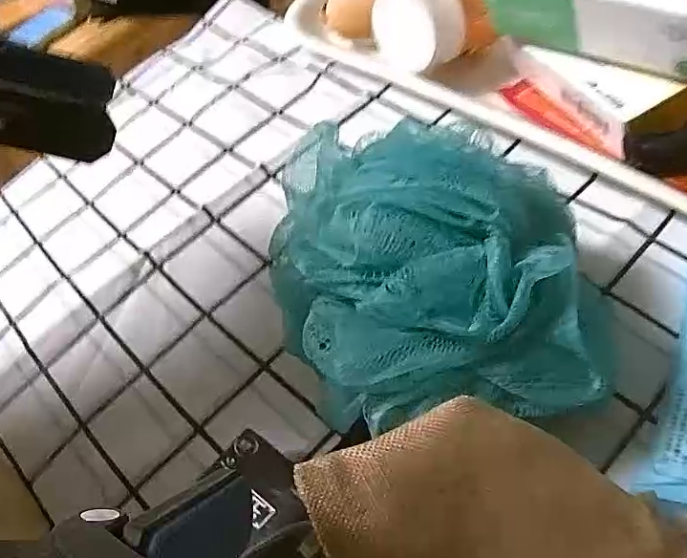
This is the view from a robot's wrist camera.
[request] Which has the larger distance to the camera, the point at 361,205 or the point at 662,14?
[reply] The point at 662,14
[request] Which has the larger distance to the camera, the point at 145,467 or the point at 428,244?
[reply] The point at 145,467
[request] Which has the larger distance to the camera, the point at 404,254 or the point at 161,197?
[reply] The point at 161,197
